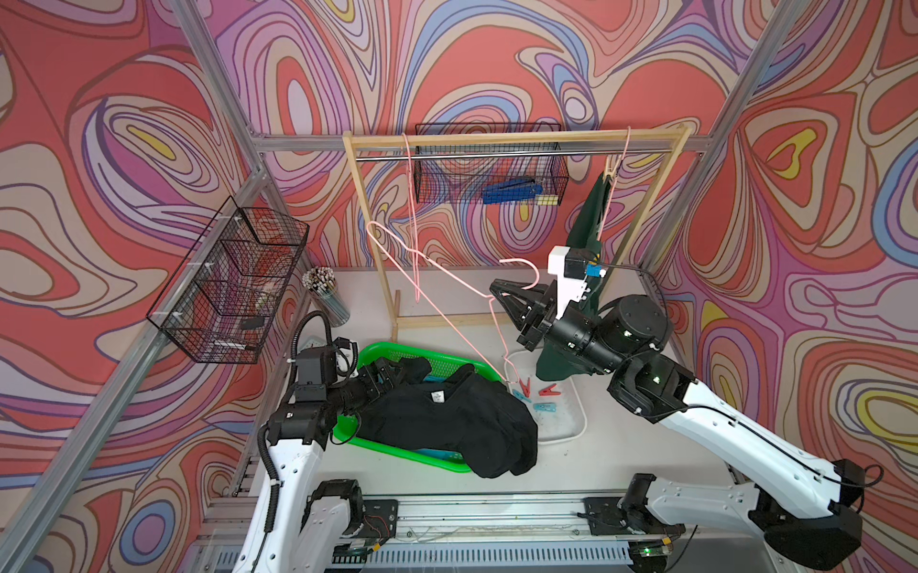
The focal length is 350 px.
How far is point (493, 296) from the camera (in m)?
0.527
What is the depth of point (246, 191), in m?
0.883
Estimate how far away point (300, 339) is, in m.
1.049
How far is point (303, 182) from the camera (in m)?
1.009
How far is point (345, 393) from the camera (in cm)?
62.6
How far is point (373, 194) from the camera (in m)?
1.050
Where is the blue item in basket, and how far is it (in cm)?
(503, 192), 83.6 cm
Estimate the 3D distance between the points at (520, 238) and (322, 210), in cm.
64.4
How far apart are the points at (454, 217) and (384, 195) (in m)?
0.227
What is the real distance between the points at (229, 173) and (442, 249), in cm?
62.9
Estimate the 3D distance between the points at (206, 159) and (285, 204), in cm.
28.7
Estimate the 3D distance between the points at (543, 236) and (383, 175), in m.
0.547
